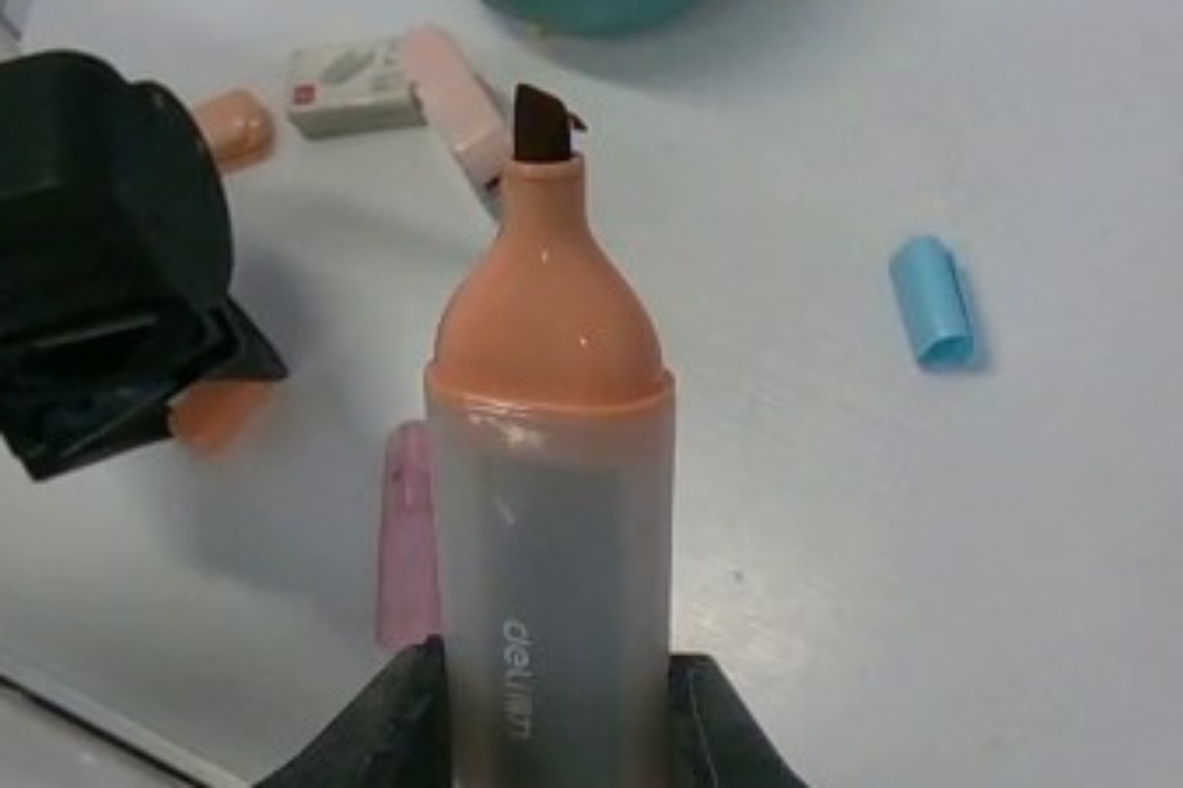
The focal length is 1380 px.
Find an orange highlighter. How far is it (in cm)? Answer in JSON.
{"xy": [547, 379], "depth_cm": 11.9}
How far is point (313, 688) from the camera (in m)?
0.495
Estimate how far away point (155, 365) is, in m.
0.413
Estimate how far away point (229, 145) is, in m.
0.551
